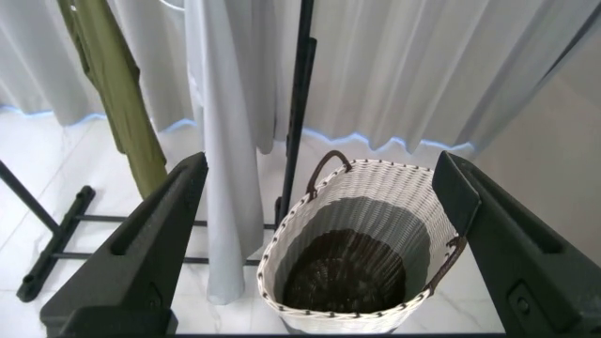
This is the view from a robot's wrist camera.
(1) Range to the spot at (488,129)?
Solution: around 149.3cm
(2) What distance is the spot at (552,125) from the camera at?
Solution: around 111.7cm
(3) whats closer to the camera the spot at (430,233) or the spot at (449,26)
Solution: the spot at (430,233)
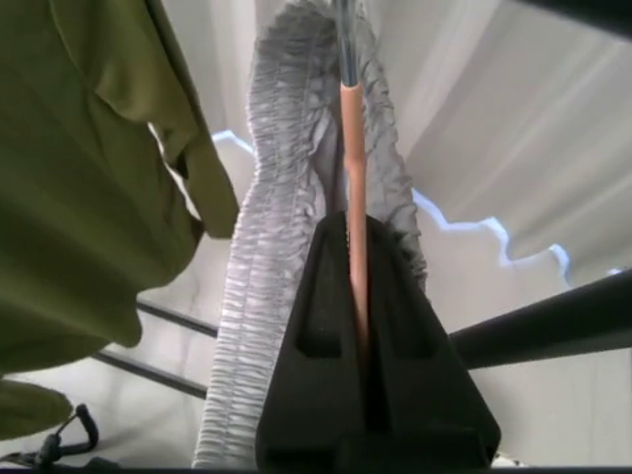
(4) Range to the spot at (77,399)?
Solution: around 99.7cm
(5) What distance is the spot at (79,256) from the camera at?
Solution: around 47.7cm
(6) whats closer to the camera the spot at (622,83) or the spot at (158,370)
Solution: the spot at (622,83)
